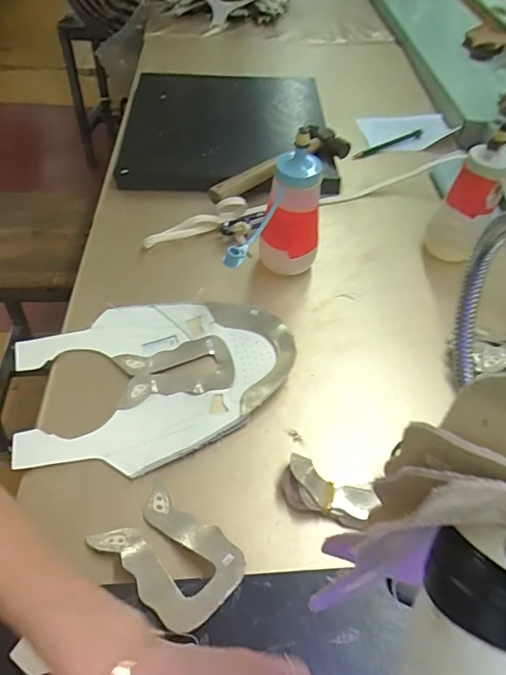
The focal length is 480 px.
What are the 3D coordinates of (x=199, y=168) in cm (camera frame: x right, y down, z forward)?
(-7.3, -23.0, 65.3)

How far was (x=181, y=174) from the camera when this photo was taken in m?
0.65

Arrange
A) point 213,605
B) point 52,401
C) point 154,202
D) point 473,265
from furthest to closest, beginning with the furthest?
point 154,202, point 52,401, point 213,605, point 473,265

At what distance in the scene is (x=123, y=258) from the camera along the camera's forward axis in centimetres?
54.2

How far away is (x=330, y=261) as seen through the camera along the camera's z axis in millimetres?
564

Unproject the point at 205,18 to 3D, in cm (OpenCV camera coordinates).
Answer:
(-10.3, -69.4, 104.3)

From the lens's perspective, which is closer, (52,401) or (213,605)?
(213,605)

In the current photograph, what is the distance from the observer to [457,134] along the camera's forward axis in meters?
0.75

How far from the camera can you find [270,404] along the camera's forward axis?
43.5 centimetres

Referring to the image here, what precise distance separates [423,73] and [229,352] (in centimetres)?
70.1

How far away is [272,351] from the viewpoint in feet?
1.55

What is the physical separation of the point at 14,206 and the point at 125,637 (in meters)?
0.90

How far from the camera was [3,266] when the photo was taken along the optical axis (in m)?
0.83

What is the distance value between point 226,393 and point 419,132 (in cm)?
57.3

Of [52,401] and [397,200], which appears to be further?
[397,200]

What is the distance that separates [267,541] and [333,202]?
17.74 inches

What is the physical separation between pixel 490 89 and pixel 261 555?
979mm

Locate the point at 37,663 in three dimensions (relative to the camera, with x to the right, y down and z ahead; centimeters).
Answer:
(-12.9, 19.4, 28.6)

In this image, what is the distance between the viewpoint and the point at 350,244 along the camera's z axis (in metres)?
0.58

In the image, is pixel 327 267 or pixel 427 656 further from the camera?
pixel 327 267

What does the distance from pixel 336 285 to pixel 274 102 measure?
0.39 m

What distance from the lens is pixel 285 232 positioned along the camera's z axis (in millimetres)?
497

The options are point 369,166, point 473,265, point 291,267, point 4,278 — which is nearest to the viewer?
point 473,265
